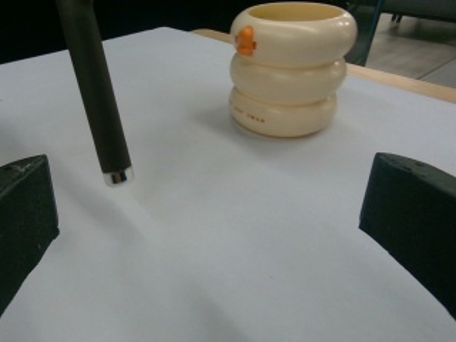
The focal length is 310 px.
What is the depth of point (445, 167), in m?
0.243
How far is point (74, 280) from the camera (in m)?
0.180
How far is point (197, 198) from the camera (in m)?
0.230
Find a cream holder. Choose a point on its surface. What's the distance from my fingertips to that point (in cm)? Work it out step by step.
Where the fingertips would meet: at (210, 188), depth ≈ 11.2 cm
Cream holder: at (294, 37), depth ≈ 22.9 cm
Forward = object depth - fingertip depth = 22.9 - 11.2 = 11.7 cm
Right of the fingertips ≈ 7.1 cm
Down from the fingertips ≈ -10.5 cm
Distance = √(forward² + right² + down²) = √(11.7² + 7.1² + (-10.5)²) = 17.2 cm
